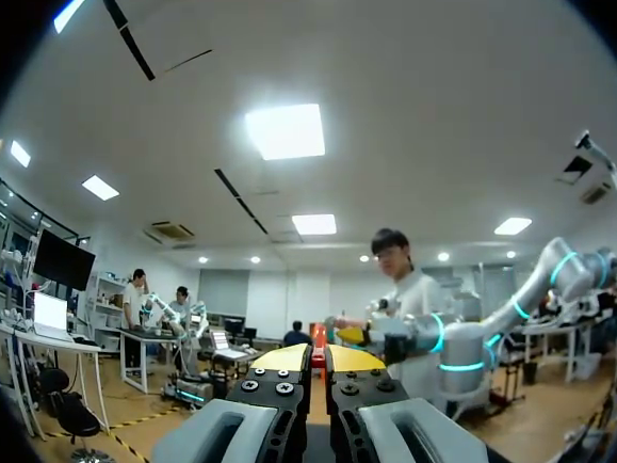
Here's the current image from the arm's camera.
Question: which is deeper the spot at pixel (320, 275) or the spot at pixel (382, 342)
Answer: the spot at pixel (320, 275)

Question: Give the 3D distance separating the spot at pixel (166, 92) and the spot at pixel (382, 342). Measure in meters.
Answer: 2.05 m

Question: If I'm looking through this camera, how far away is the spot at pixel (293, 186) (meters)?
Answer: 2.59 m

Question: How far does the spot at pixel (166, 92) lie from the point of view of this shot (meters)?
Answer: 1.27 m

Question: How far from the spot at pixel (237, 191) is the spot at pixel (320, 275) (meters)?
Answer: 3.23 m

